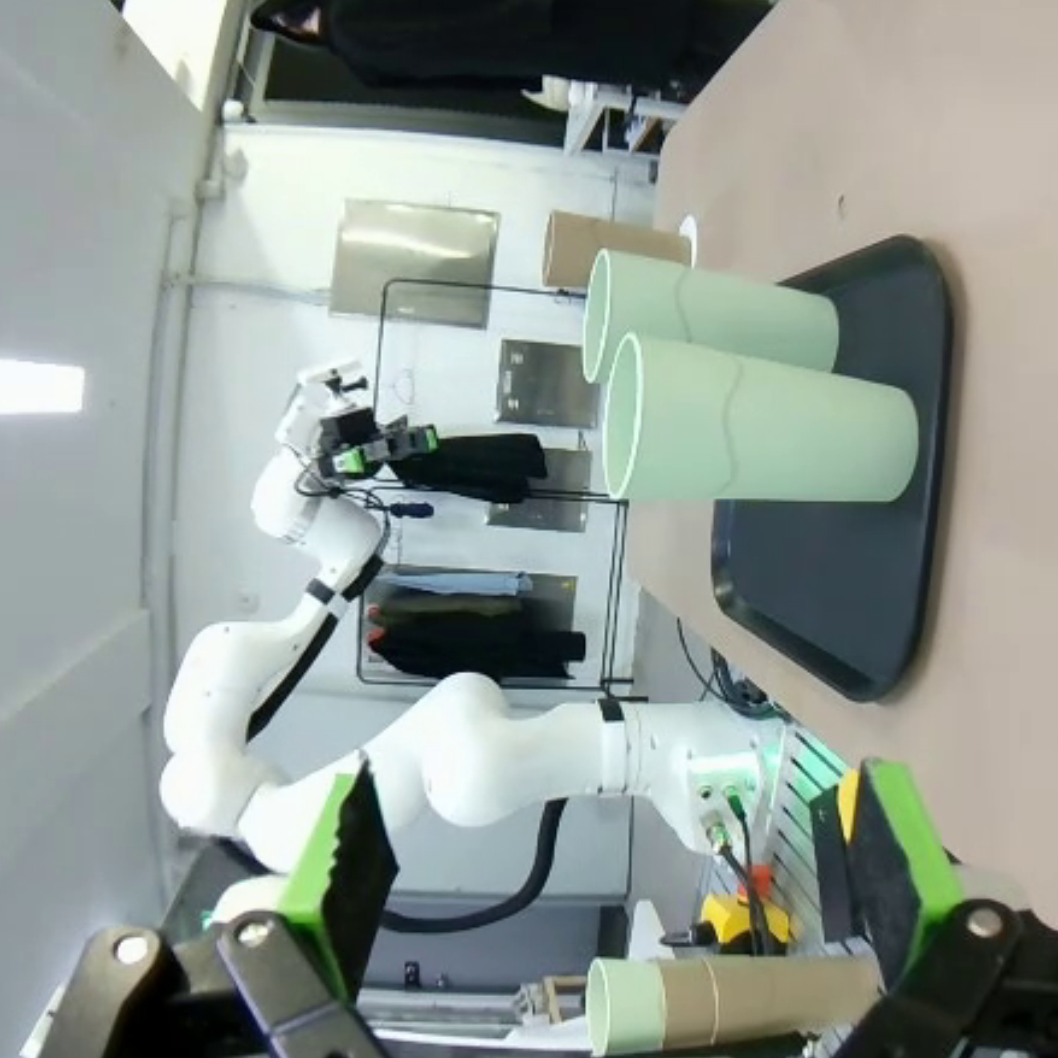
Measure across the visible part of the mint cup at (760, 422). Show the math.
Real size ≈ 7.1 cm
Edges: (760, 360), (760, 497)
Size in the image = 497 - 360 = 137 px
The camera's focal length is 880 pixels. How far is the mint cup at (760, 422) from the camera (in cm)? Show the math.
Distance = focal length × real size / size in the image = 880 × 7.1 / 137 = 45.6 cm
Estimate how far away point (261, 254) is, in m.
4.079
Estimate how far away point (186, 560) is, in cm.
407.7
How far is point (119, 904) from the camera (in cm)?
335.2
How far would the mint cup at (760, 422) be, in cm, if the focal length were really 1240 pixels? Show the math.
Distance = focal length × real size / size in the image = 1240 × 7.1 / 137 = 64.3 cm
